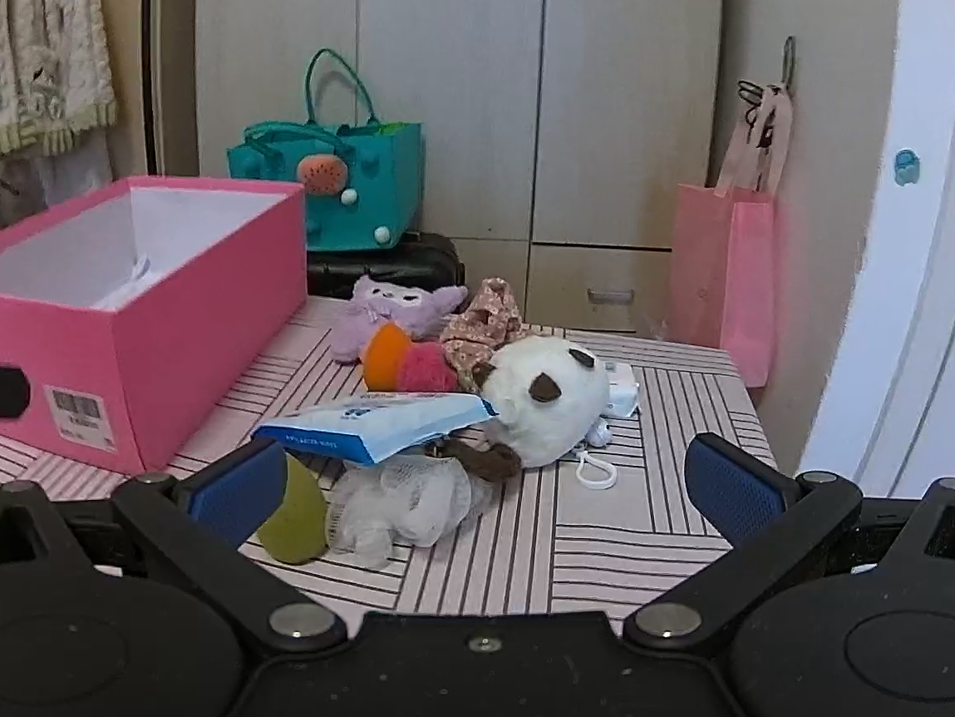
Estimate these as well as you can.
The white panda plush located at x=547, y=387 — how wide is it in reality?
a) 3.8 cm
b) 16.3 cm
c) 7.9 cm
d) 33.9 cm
c
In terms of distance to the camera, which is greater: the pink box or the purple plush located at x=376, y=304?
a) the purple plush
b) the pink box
a
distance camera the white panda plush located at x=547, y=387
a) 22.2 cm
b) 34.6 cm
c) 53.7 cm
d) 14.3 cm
b
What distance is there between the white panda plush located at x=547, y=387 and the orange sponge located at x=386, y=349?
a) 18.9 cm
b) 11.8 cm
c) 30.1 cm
b
